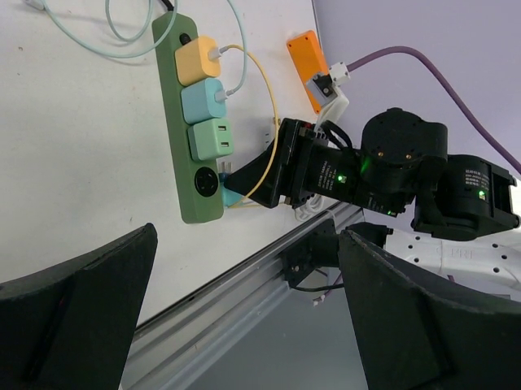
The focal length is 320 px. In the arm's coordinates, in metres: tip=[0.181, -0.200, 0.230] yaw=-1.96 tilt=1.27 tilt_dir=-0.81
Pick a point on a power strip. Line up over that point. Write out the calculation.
Power strip: pixel (196, 176)
Spot straight below the gripper: (58, 240)
Error right in the picture ≈ 0.127 m
Error up in the picture ≈ 0.079 m
Picture right, in the arm's axes = (cos(yaw), sin(yaw)) = (cos(-1.96), sin(-1.96)) = (-0.379, -0.925)
Picture up, in the arm's axes = (-sin(yaw), cos(yaw)) = (0.925, -0.379)
Move = error right * picture right + error up * picture up = 0.127 * (-0.379, -0.925) + 0.079 * (0.925, -0.379) = (0.025, -0.147) m
Target = tip + move = (0.181, -0.200) + (0.025, -0.147) = (0.206, -0.347) m
Distance to move = sqrt(0.025^2 + (-0.147)^2) = 0.149 m
Lined up to begin with (within 0.02 m)? 0.149 >= 0.02, so no
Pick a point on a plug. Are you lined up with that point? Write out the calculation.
Plug: pixel (194, 65)
Spot straight below the gripper: (58, 240)
Error right in the picture ≈ 0.087 m
Error up in the picture ≈ 0.189 m
Picture right, in the arm's axes = (cos(yaw), sin(yaw)) = (cos(-1.96), sin(-1.96)) = (-0.379, -0.925)
Picture up, in the arm's axes = (-sin(yaw), cos(yaw)) = (0.925, -0.379)
Move = error right * picture right + error up * picture up = 0.087 * (-0.379, -0.925) + 0.189 * (0.925, -0.379) = (0.142, -0.152) m
Target = tip + move = (0.181, -0.200) + (0.142, -0.152) = (0.323, -0.352) m
Distance to move = sqrt(0.142^2 + (-0.152)^2) = 0.208 m
Lined up (within 0.02 m)? 0.208 >= 0.02, so no
